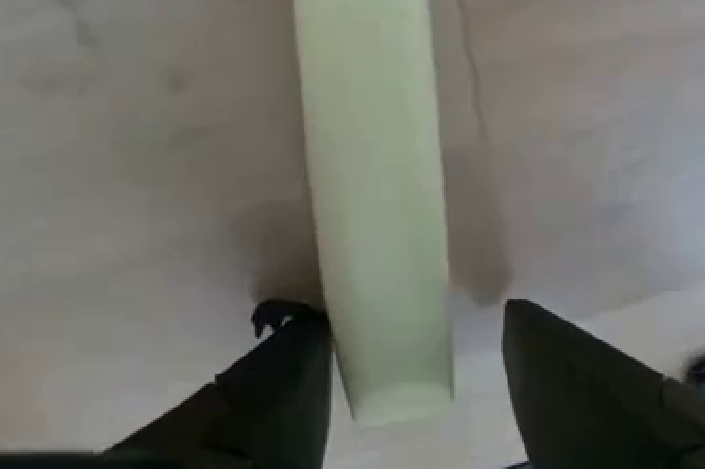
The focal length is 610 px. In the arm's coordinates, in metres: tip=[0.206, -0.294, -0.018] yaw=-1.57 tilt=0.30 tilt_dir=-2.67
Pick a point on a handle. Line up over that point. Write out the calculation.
Handle: pixel (369, 152)
Where the gripper would land: (410, 321)
Offset right in the image: about -0.011 m
Offset up in the image: about 0.045 m
Image right, in the arm's axes = (cos(yaw), sin(yaw)) = (cos(-1.57), sin(-1.57)) = (0.001, -1.000)
Image up, in the arm's axes = (-sin(yaw), cos(yaw)) = (1.000, 0.001)
Move = offset right * image right + offset up * image up = -0.011 * (0.001, -1.000) + 0.045 * (1.000, 0.001) = (0.045, 0.011) m
Target = tip + move = (0.206, -0.294) + (0.045, 0.011) = (0.251, -0.283) m
Distance to move = sqrt(0.045^2 + 0.011^2) = 0.046 m
Lined up before moving (within 0.02 m)? 0.046 >= 0.02, so no
